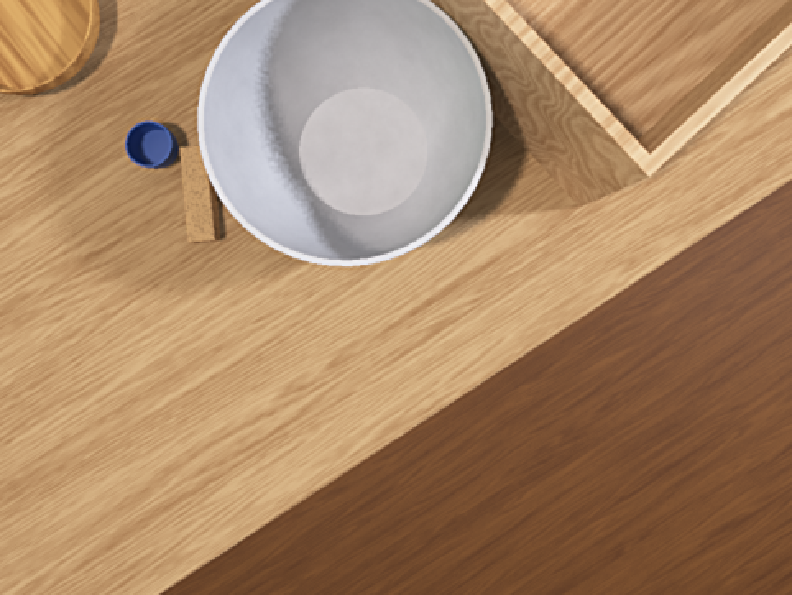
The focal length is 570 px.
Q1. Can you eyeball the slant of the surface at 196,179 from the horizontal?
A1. Around 0°.

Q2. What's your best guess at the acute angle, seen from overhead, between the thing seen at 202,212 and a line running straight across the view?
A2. Around 84°.

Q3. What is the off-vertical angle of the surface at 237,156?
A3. Around 16°.

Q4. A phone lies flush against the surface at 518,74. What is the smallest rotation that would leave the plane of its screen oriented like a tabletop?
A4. Around 90°.

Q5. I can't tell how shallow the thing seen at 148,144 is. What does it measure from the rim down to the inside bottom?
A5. Around 0.6 inches.

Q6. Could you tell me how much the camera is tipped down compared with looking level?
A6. Around 86°.

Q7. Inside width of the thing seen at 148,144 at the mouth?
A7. Around 1.3 inches.

